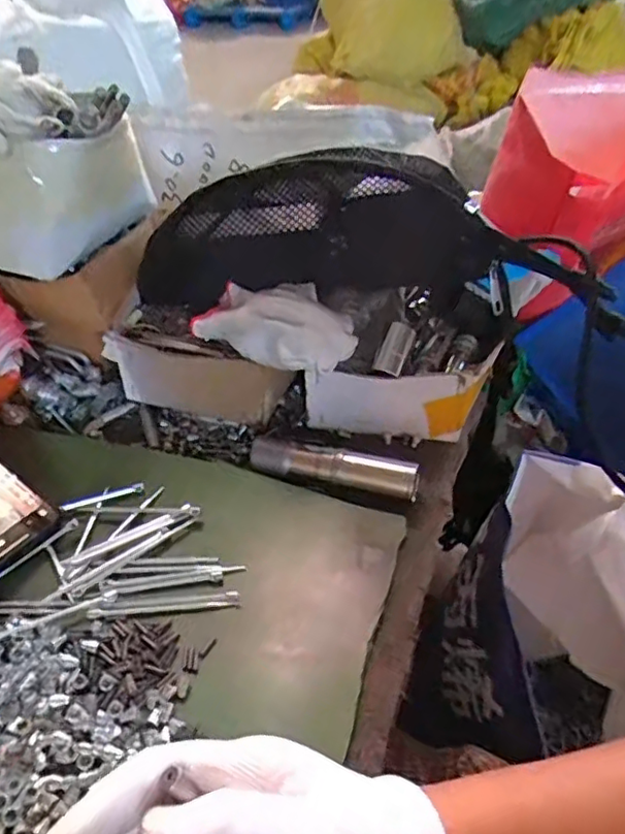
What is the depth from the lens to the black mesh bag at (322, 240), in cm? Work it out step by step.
Edges: (143, 255), (507, 240)
Physical span parallel to the image plane ≈ 28.1 cm
Span in pixels = √((507 - 143)² + (255 - 240)²) = 364 px
Focal length ≈ 620 px
Distance = focal length × physical span / span in pixels = 620 × 28.1 / 364 = 47.9 cm
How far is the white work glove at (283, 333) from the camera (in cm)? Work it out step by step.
Edges: (189, 325), (357, 336)
Physical span parallel to the image plane ≈ 12.6 cm
Span in pixels = √((357 - 189)² + (336 - 325)²) = 168 px
Distance = focal length × physical span / span in pixels = 620 × 12.6 / 168 = 46.5 cm
